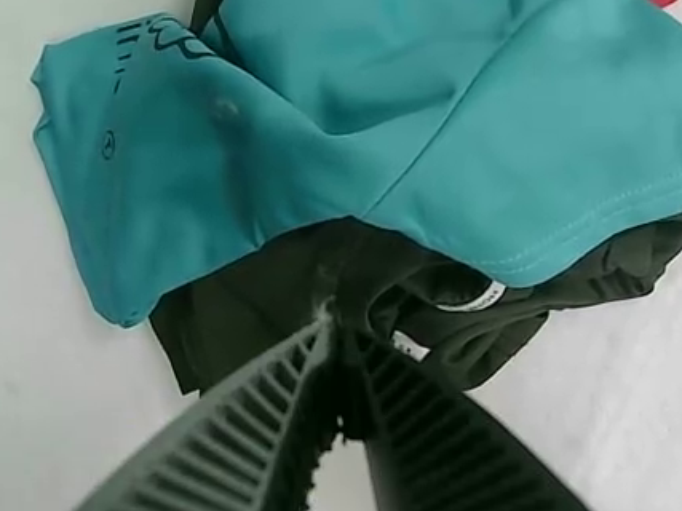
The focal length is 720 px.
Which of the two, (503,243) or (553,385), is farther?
(553,385)

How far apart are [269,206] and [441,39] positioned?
7.9 centimetres

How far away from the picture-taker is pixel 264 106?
0.740 ft

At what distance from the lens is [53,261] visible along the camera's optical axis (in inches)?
13.75

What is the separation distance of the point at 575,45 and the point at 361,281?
4.19 inches

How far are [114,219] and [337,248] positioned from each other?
0.090 m

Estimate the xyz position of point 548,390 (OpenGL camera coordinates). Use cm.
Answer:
(8.1, -5.2, -28.0)

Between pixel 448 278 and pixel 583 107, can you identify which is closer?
pixel 583 107

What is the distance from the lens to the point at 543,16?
8.91 inches

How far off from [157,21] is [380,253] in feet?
0.462

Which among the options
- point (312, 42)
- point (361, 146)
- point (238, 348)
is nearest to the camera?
point (361, 146)

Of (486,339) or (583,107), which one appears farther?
(486,339)

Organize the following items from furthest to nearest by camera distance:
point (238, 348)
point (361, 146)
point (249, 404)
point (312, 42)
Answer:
point (238, 348)
point (312, 42)
point (361, 146)
point (249, 404)

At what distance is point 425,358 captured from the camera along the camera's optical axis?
0.891ft

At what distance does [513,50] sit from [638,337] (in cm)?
12.3

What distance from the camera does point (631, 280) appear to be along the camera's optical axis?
0.264m

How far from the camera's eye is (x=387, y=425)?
0.104 m

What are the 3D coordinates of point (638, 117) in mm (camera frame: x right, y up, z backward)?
(94, 44, -222)

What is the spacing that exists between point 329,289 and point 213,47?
0.320ft

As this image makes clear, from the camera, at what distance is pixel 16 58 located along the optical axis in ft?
1.178

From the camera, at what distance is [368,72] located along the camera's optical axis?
0.237 meters

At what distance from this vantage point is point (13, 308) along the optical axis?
0.355 m

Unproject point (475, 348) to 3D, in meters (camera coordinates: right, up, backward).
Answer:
(0.050, -0.035, -0.268)
